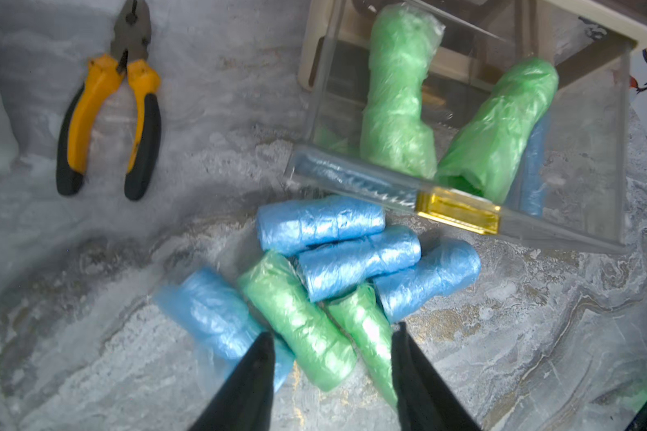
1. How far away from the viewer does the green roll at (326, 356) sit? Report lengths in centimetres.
Around 20.2 centimetres.
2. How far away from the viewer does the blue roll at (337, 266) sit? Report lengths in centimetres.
Around 21.2 centimetres.
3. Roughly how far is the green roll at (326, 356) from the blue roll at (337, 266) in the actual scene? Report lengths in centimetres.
Best guess: 6.1 centimetres.
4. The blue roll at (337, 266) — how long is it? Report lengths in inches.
About 3.9 inches, I think.
